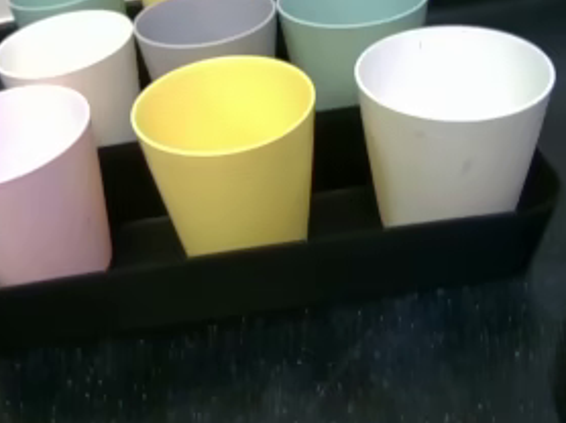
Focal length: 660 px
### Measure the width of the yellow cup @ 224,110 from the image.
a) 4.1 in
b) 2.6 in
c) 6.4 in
b

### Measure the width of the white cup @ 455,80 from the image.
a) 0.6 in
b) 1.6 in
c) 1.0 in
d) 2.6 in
d

